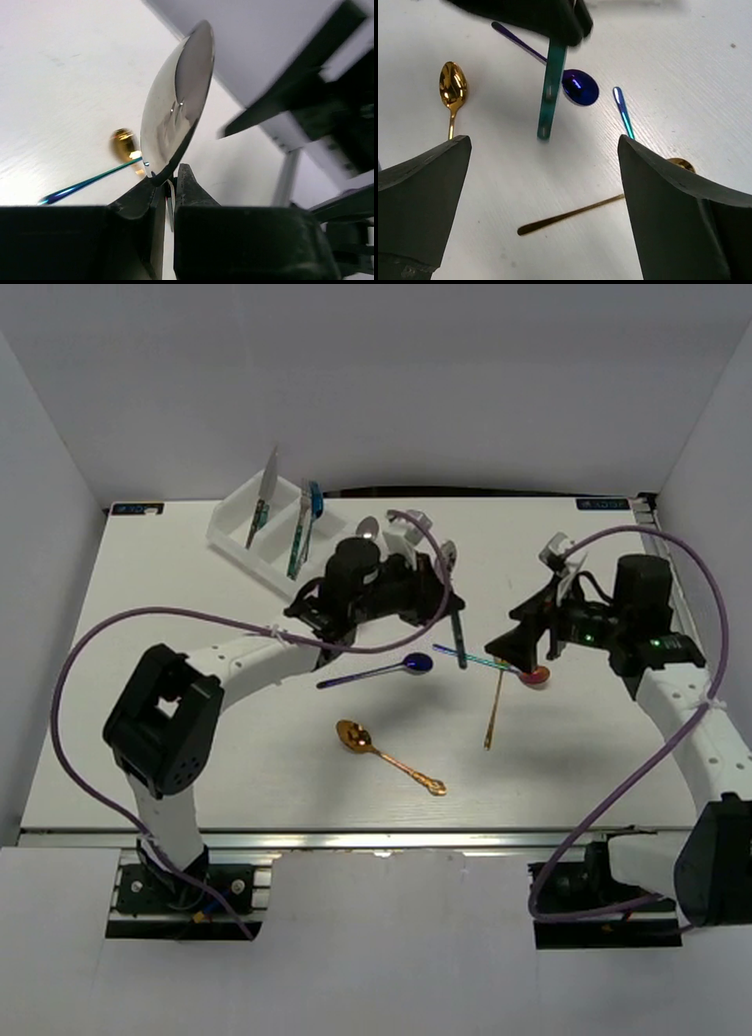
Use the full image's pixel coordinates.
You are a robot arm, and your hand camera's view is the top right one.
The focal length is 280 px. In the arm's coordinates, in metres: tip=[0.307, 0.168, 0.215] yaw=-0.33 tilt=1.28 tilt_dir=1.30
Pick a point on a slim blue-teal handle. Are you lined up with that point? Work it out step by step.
Slim blue-teal handle: at (622, 111)
Spot straight below the gripper: (580, 188)
Gap right in the picture: about 0.056 m
Gap up in the picture: about 0.093 m
Picture right, in the arm's axes = (cos(yaw), sin(yaw)) = (cos(-0.33), sin(-0.33)) = (0.946, -0.324)
Picture up, in the arm's axes = (-sin(yaw), cos(yaw)) = (0.324, 0.946)
Move = gap right * picture right + gap up * picture up = 0.056 * (0.946, -0.324) + 0.093 * (0.324, 0.946) = (0.083, 0.070) m
New position = tip + move = (0.307, 0.168) + (0.083, 0.070) = (0.390, 0.238) m
Distance to move = sqrt(0.083^2 + 0.070^2) = 0.109 m
Lined up (within 0.02 m)? 0.109 >= 0.02, so no
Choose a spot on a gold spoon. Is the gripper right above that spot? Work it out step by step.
Gold spoon: at (569, 215)
Spot straight below the gripper: (580, 188)
Gap right in the picture: about -0.013 m
Gap up in the picture: about -0.030 m
Picture right, in the arm's axes = (cos(yaw), sin(yaw)) = (cos(-0.33), sin(-0.33)) = (0.946, -0.324)
Picture up, in the arm's axes = (-sin(yaw), cos(yaw)) = (0.324, 0.946)
Move = gap right * picture right + gap up * picture up = -0.013 * (0.946, -0.324) + (-0.030) * (0.324, 0.946) = (-0.022, -0.024) m
New position = tip + move = (0.307, 0.168) + (-0.022, -0.024) = (0.285, 0.144) m
Distance to move = sqrt((-0.022)^2 + (-0.024)^2) = 0.033 m
Lined up (within 0.02 m)? 0.033 >= 0.02, so no
